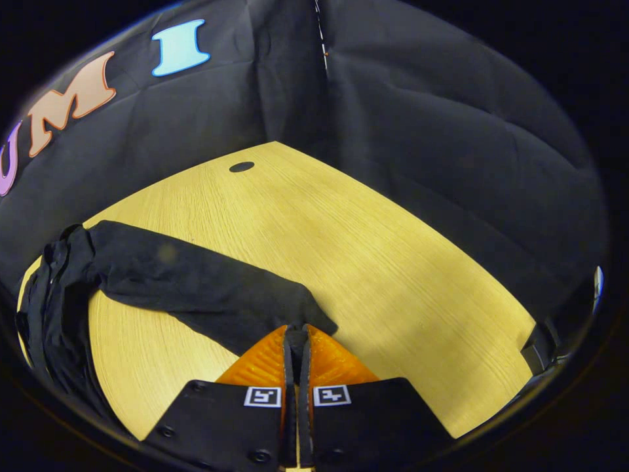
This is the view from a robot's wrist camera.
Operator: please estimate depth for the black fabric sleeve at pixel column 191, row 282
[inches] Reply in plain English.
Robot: From the viewpoint of this photo, the black fabric sleeve at pixel column 191, row 282 is 7.3 inches away.
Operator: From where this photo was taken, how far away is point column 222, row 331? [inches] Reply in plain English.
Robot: The range from the camera to point column 222, row 331 is 5.7 inches.
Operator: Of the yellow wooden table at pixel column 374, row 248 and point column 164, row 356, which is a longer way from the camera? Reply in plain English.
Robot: Given the yellow wooden table at pixel column 374, row 248 and point column 164, row 356, the farther one from the lens is the yellow wooden table at pixel column 374, row 248.
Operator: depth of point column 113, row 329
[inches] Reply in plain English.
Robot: Along the camera's viewing axis, point column 113, row 329 is 5.0 inches out.
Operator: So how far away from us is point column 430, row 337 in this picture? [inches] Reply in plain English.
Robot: Judging by eye, point column 430, row 337 is 5.4 inches from the camera.
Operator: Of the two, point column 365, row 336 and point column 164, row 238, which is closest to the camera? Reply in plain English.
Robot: Checking point column 365, row 336 against point column 164, row 238, the one with less depth is point column 365, row 336.
